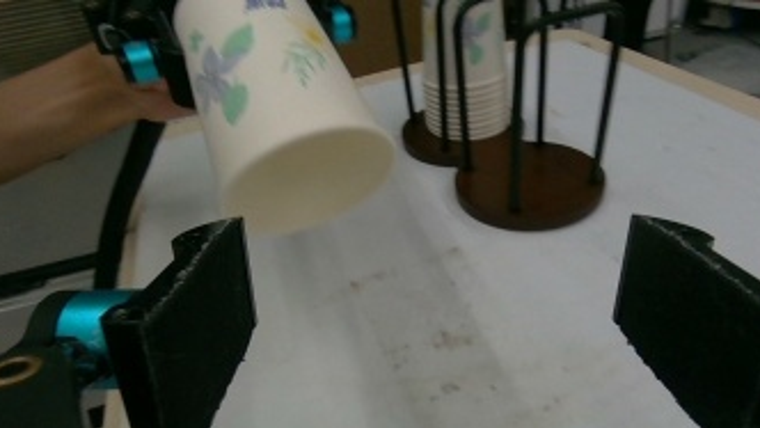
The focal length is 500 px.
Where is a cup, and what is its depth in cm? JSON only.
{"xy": [301, 145], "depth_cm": 15.6}
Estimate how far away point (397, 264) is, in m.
0.323
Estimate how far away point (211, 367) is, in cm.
8.5
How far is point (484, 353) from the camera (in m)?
0.260
